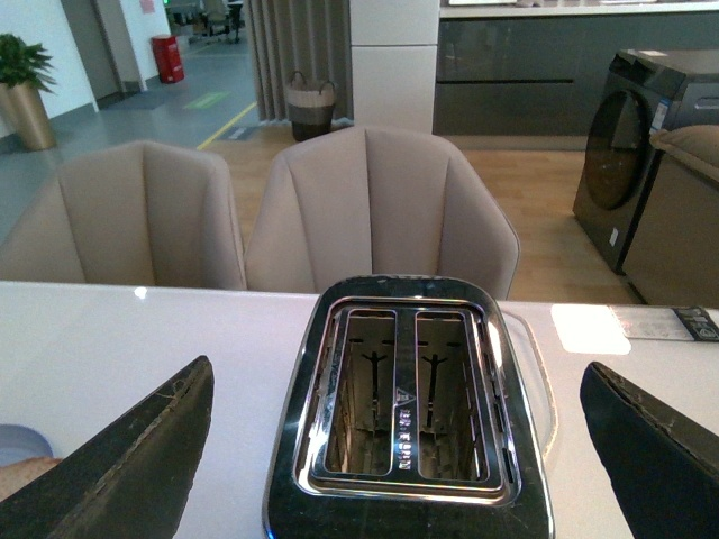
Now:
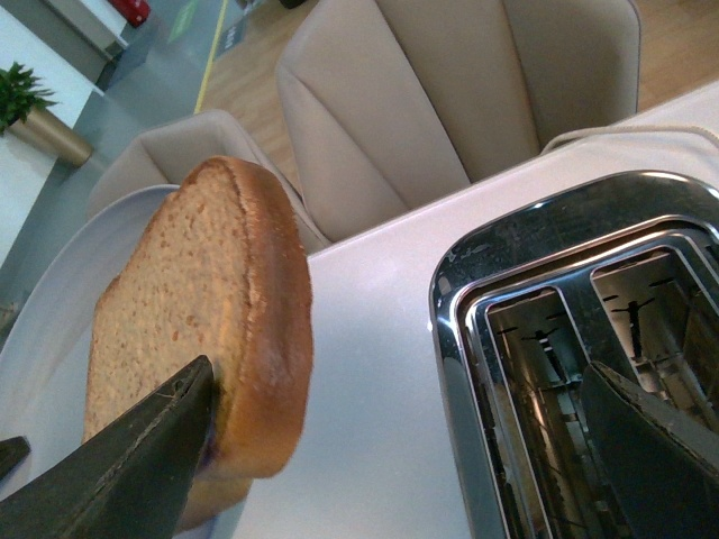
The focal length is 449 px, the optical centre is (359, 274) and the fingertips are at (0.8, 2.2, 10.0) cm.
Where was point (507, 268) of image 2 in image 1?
[373, 296]
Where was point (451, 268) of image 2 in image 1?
[340, 286]
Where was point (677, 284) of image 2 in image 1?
[461, 352]
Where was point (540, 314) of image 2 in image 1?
[379, 337]
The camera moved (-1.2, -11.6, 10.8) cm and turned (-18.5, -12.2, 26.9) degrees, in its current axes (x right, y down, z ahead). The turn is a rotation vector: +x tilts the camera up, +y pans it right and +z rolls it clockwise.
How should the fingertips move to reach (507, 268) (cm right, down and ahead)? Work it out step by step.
Match in image 1: (373, 296)
Lens distortion: small
Without the rotation = (373, 296) rotated by (18.5, 12.2, -26.9) degrees = (444, 118)
Shift in y = 118 − 268 = -150 px
Pixels from centre = 118 − 274 = -156 px
Depth = (focal length × move down − pixels from centre × move ahead) / shift = (449 × (-11.6) − (-156) × 10.8) / (-150) = (-5208.4 − (-1684.8)) / (-150) = -3523.6 / (-150) = 23.5 cm
Right of the camera = (x − centre x) × depth / focal length = (507 − 359) × 23.5 / 449 = 7.7 cm
Down from the camera = (y − centre y) × depth / focal length = (268 − 274) × 23.5 / 449 = -0.3 cm
Offset = (right, down, depth) − fingertips = (7.7, -0.3, 23.5) − (0.8, 2.2, 10.0) = (6.9, -2.5, 13.5) cm
Between the fingers? no
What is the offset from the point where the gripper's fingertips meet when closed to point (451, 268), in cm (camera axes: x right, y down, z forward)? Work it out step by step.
Match in image 1: (340, 286)
Lens distortion: small
Without the rotation = (340, 286) rotated by (18.5, 12.2, -26.9) degrees = (408, 126)
Shift in y = 126 − 268 = -142 px
Pixels from centre = 126 − 274 = -148 px
Depth = (focal length × move down − pixels from centre × move ahead) / shift = (449 × (-11.6) − (-148) × 10.8) / (-142) = (-5208.4 − (-1598.4)) / (-142) = -3610 / (-142) = 25.4 cm
Right of the camera = (x − centre x) × depth / focal length = (451 − 359) × 25.4 / 449 = 5.2 cm
Down from the camera = (y − centre y) × depth / focal length = (268 − 274) × 25.4 / 449 = -0.3 cm
Offset = (right, down, depth) − fingertips = (5.2, -0.3, 25.4) − (0.8, 2.2, 10.0) = (4.4, -2.5, 15.4) cm
Between the fingers? no
